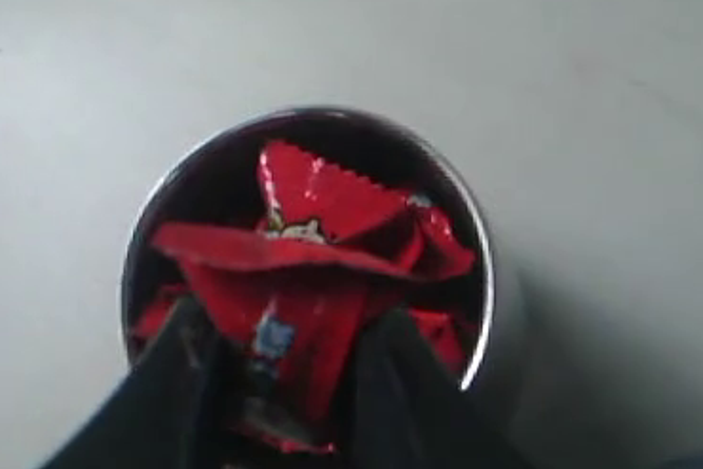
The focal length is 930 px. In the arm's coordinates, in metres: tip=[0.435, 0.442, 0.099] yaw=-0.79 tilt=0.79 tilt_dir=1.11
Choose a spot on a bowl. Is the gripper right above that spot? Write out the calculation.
Bowl: at (211, 183)
Going straight down, the gripper lands at: (290, 362)
Gap right in the picture: about -0.028 m
Gap up in the picture: about 0.038 m
Picture right, in the arm's axes = (cos(yaw), sin(yaw)) = (cos(-0.79), sin(-0.79)) = (0.704, -0.710)
Picture up, in the arm's axes = (-sin(yaw), cos(yaw)) = (0.710, 0.704)
Move = gap right * picture right + gap up * picture up = -0.028 * (0.704, -0.710) + 0.038 * (0.710, 0.704) = (0.007, 0.047) m
Target = tip + move = (0.435, 0.442) + (0.007, 0.047) = (0.442, 0.489) m
Length of the move = sqrt(0.007^2 + 0.047^2) = 0.048 m
Lined up (within 0.02 m)? 0.048 >= 0.02, so no
